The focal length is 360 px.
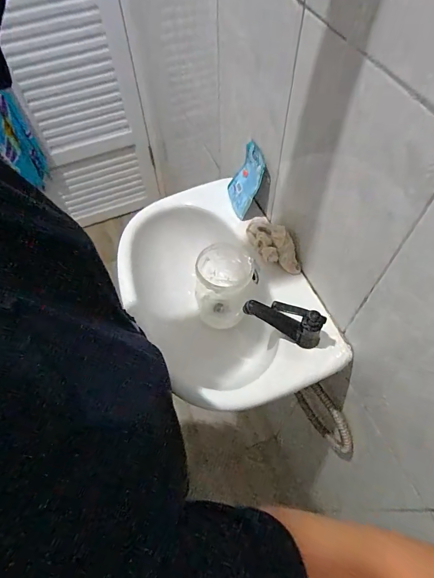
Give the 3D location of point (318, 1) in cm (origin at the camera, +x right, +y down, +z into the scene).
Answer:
(10.1, -28.6, 37.0)

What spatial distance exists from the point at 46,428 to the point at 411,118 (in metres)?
0.40

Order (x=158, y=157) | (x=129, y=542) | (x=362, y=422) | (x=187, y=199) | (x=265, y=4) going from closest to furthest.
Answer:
1. (x=129, y=542)
2. (x=265, y=4)
3. (x=362, y=422)
4. (x=187, y=199)
5. (x=158, y=157)

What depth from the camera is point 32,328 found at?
29.5 cm

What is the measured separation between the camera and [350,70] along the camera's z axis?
36.3cm

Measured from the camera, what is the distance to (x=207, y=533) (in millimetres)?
261

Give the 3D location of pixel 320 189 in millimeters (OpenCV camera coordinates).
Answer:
(142, -137, 501)

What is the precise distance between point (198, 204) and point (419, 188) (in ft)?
1.44

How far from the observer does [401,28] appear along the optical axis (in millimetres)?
288

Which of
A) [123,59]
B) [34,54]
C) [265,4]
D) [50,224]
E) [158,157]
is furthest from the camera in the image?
[158,157]

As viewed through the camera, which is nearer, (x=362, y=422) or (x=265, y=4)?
(x=265, y=4)

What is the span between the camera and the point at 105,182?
1628mm

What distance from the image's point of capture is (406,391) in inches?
17.02

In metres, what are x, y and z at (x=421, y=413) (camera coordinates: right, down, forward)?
(0.242, 0.148, 0.419)

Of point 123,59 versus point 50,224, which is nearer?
point 50,224

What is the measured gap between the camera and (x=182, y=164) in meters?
1.62

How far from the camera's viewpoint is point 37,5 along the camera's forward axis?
1.08m

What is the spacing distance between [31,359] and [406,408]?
432 millimetres

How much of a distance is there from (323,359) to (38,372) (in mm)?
384

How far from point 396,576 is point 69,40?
4.932 ft

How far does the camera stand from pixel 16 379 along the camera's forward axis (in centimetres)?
27.8

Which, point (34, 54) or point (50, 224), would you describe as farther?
point (34, 54)

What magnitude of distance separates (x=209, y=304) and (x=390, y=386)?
352 millimetres
